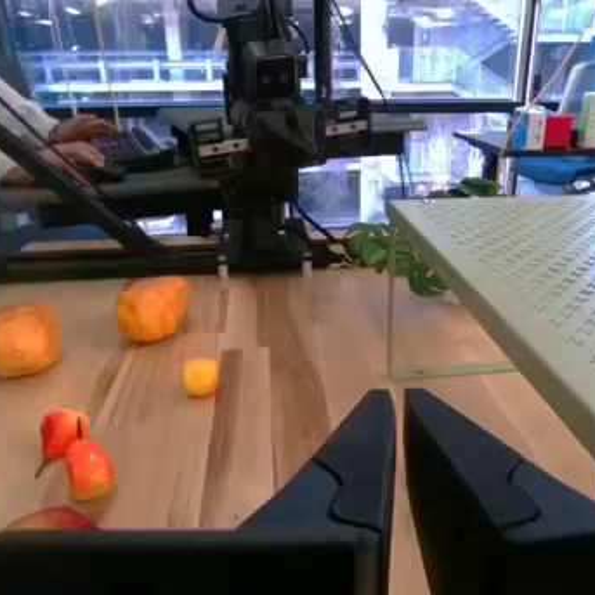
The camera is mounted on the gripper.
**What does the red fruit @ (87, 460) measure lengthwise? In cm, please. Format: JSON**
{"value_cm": 3.7}

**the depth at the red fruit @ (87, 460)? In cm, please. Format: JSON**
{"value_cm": 33.9}

